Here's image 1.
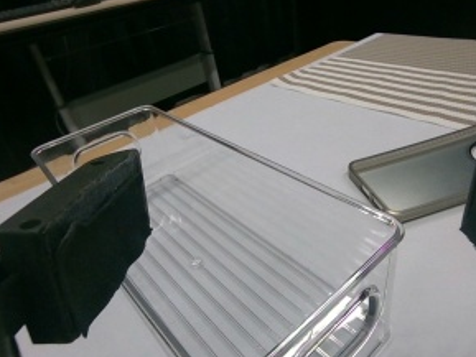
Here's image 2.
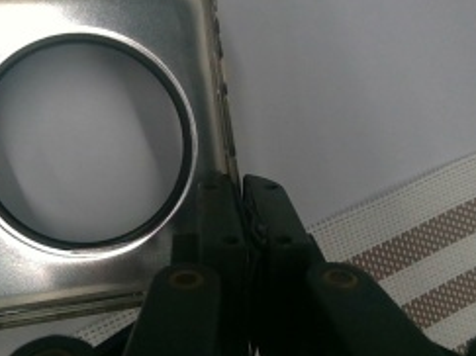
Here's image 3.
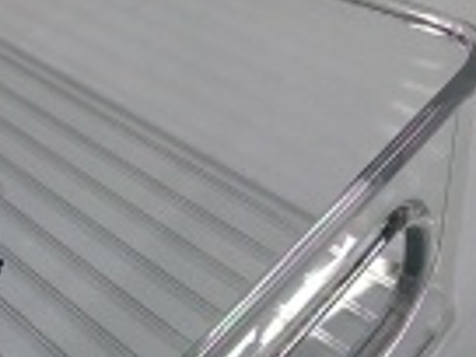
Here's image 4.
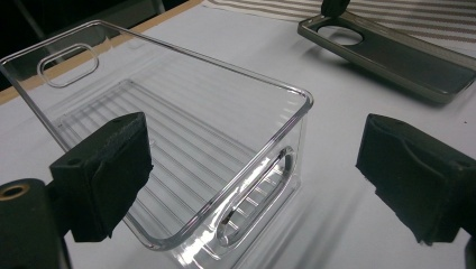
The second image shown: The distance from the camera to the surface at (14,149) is 11 centimeters.
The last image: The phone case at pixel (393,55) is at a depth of 26 centimeters.
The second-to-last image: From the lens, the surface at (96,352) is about 18 centimeters away.
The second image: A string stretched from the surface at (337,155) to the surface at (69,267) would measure 9 centimeters.
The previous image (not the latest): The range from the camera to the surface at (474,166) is 20 centimeters.
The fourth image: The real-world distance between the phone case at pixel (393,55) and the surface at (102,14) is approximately 170 centimeters.
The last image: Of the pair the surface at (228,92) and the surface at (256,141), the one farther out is the surface at (228,92).
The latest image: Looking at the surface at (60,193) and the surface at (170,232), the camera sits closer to the surface at (60,193).
